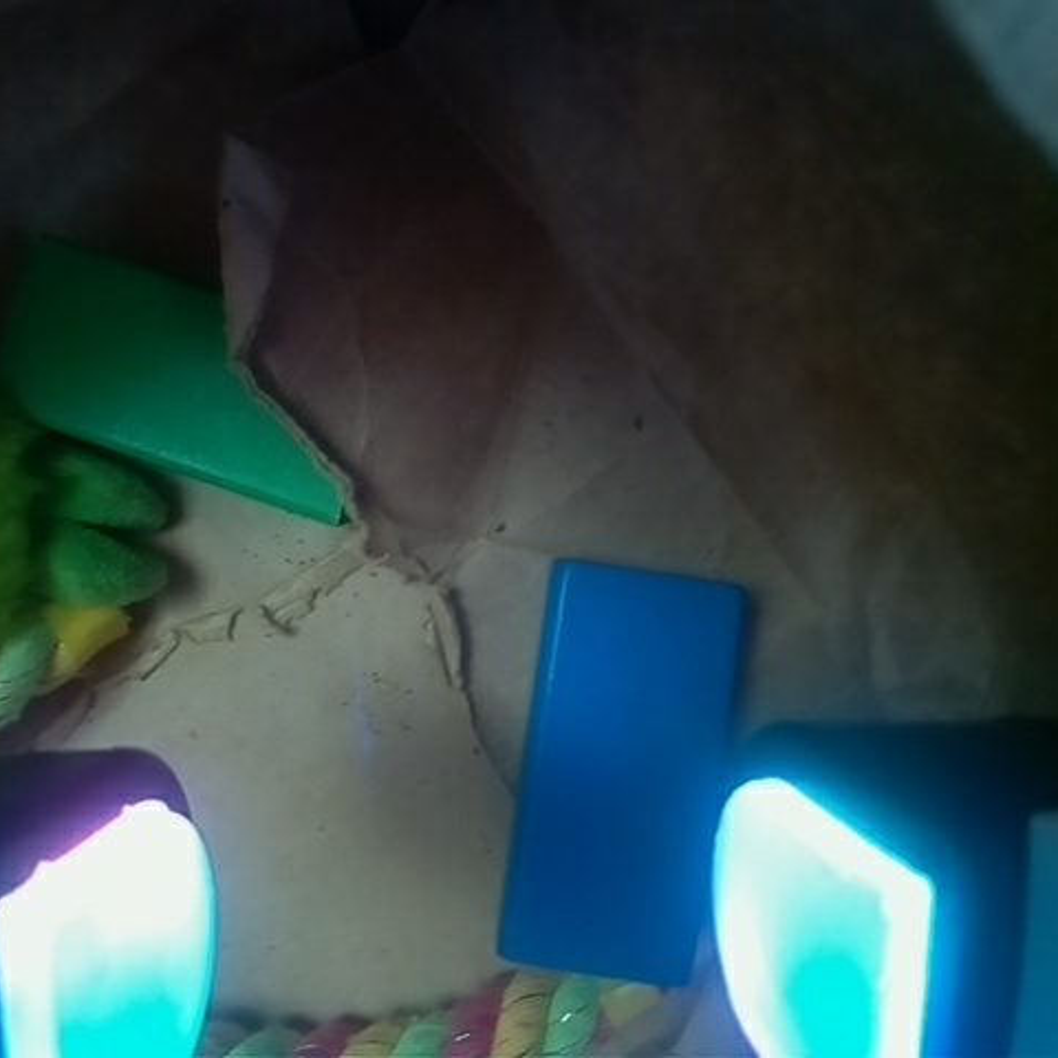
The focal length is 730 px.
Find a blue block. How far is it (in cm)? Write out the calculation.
Position in the image: (638, 655)
Opposite edges: (594, 976), (652, 574)
Size in pixels = sqrt((652 - 594)^2 + (976 - 574)^2) = 406 px
Physical size: about 6.2 cm
Distance = focal length * physical size / size in pixels = 730 * 6.2 / 406 = 11.1 cm
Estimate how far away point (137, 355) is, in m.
0.116
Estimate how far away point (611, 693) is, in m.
0.110
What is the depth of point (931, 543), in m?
0.105
